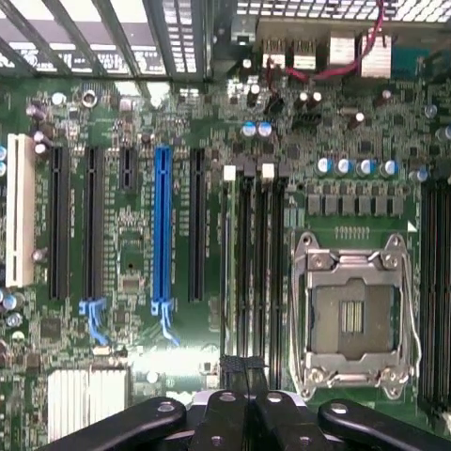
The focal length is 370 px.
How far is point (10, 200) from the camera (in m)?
0.208
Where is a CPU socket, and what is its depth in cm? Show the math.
Location: (353, 335)
Opposite edges: (354, 250), (354, 386)
Size in the image = 386 − 250 = 136 px
Actual size ≈ 8.4 cm
Depth = focal length × actual size ÷ size in the image = 370 × 8.4 ÷ 136 = 22.9 cm
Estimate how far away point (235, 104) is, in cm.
22.9
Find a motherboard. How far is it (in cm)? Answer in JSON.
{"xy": [299, 227], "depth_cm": 23.0}
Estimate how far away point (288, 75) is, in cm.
22.8
